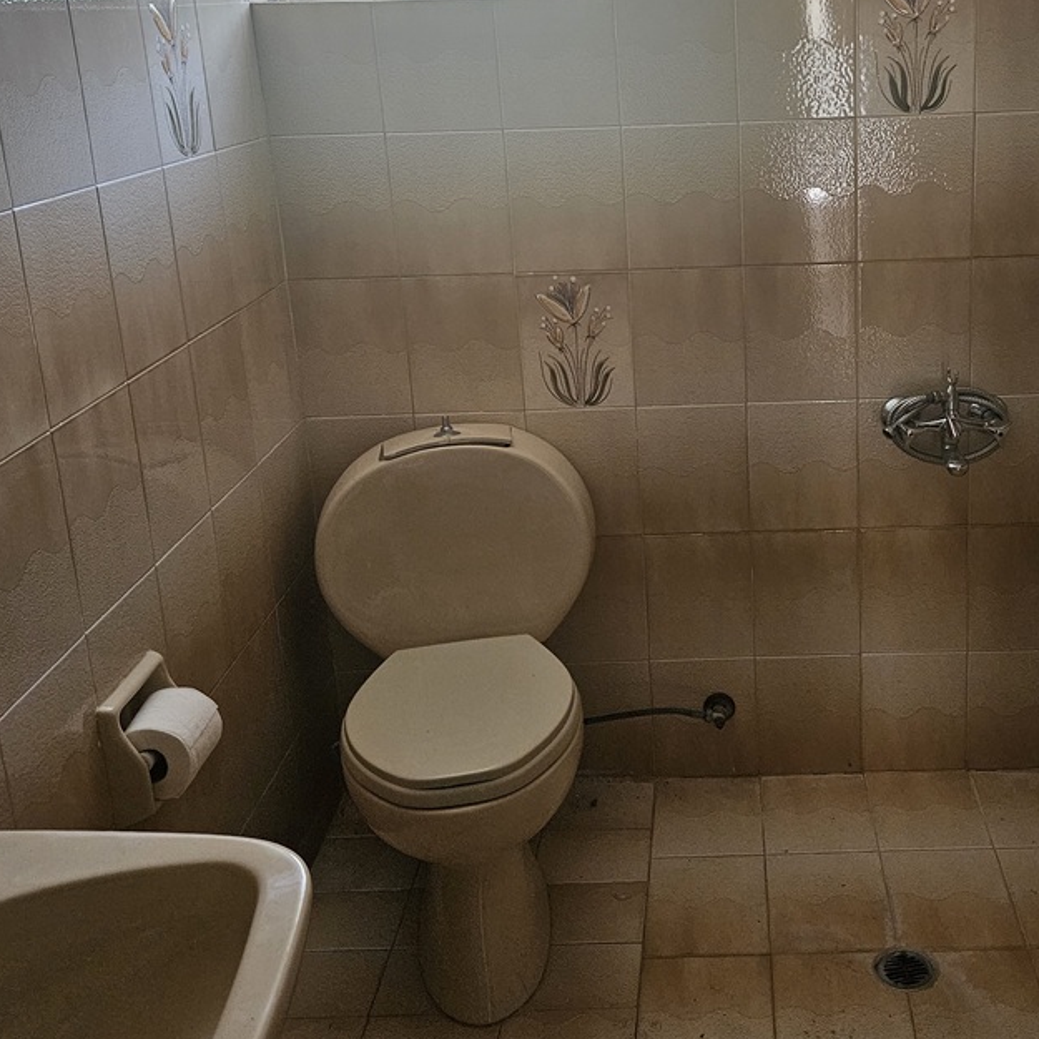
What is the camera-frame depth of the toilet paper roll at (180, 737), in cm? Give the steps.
Edge pixels: (216, 705), (154, 798)
Actual span across the line of sight ~ 14.2 cm
Apparent span = sqrt((216 - 154)**2 + (798 - 705)**2) = 112 px
Focal length ~ 1320 px
Depth = focal length * actual span / apparent span = 1320 * 14.2 / 112 = 167.4 cm
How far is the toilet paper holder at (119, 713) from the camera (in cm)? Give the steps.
Edge pixels: (146, 651), (122, 827)
Actual span across the line of sight ~ 22.4 cm
Apparent span = sqrt((146 - 122)**2 + (827 - 651)**2) = 178 px
Depth = focal length * actual span / apparent span = 1320 * 22.4 / 178 = 166.1 cm
